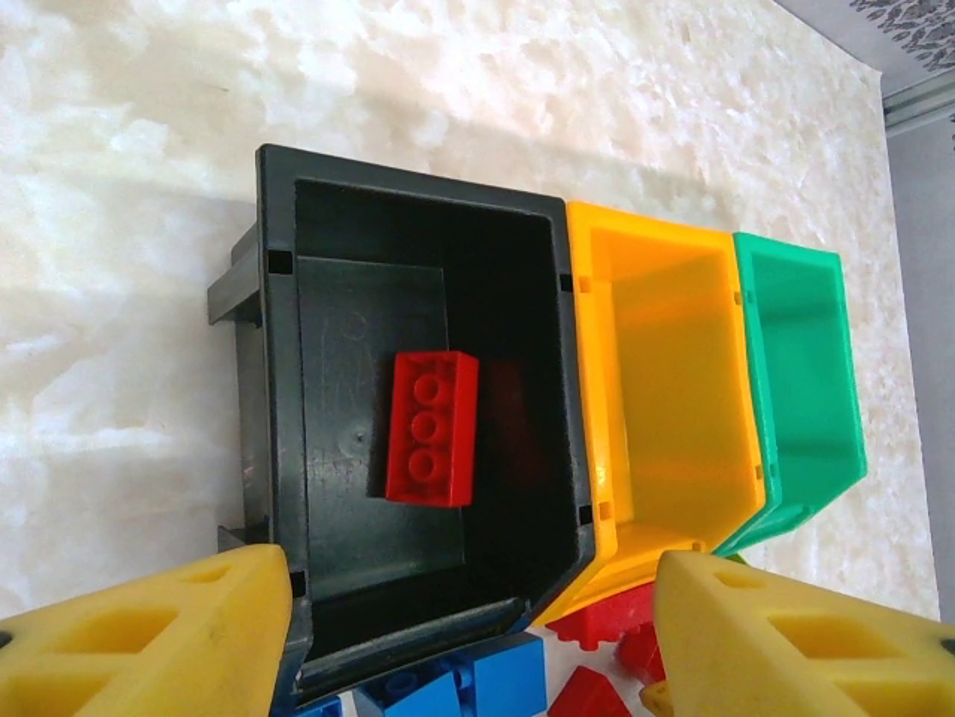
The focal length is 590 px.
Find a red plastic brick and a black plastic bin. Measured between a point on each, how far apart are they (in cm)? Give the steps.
Red plastic brick: at (436, 381), depth ~ 24.9 cm
Black plastic bin: at (366, 262), depth ~ 26.5 cm
Gap in the image plane ~ 6.2 cm
Depth gap = 26.5 - 24.9 = 1.6 cm
Distance = sqrt(gap in the image plane**2 + depth gap**2) = sqrt(6.2**2 + 1.6**2) = 6.4 cm
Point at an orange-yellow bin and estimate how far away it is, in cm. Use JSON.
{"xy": [661, 335], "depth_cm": 32.9}
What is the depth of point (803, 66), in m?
0.548
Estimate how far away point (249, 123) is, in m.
0.244
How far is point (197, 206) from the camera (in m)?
0.229
